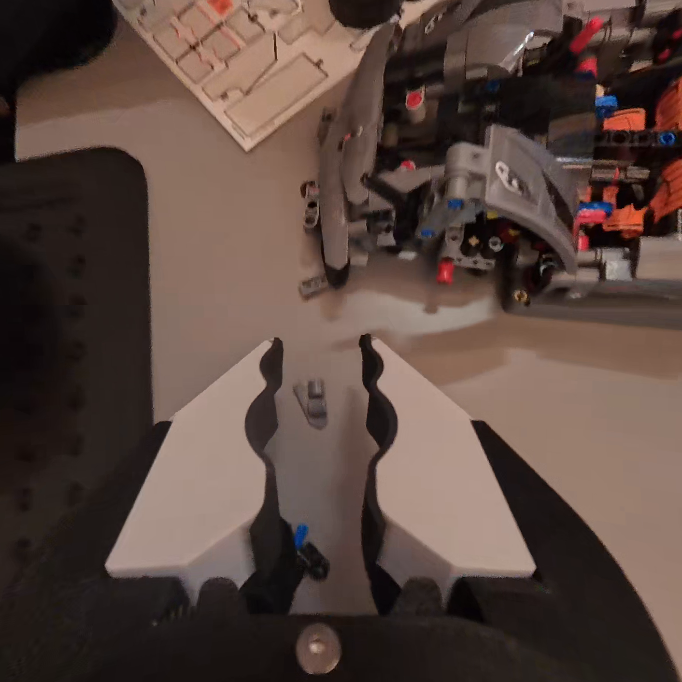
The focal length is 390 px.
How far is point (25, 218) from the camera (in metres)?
0.197

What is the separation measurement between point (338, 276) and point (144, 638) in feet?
0.519

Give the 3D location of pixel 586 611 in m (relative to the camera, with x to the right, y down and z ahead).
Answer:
(0.036, 0.040, 0.055)

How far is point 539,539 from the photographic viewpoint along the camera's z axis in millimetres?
66

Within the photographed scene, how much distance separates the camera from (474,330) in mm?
186

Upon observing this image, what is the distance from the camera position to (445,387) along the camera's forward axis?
18.0 centimetres

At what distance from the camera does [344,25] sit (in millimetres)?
236

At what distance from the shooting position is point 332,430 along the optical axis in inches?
7.03

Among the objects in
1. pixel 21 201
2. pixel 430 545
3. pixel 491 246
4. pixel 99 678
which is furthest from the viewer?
pixel 21 201

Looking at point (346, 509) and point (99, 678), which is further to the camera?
point (346, 509)

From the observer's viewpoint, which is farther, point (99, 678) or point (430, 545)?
point (430, 545)

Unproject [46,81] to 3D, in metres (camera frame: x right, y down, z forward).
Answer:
(-0.178, -0.154, 0.245)

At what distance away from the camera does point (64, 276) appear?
18.7 centimetres

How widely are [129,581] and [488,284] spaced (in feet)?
0.595

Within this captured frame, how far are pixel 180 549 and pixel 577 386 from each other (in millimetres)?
175

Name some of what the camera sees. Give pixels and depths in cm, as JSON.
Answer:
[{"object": "sticker sheet", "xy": [261, 31], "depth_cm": 24.0}, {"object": "dark chair", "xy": [60, 317], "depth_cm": 18.1}]

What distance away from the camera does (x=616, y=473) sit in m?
0.165

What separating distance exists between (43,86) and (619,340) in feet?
1.135
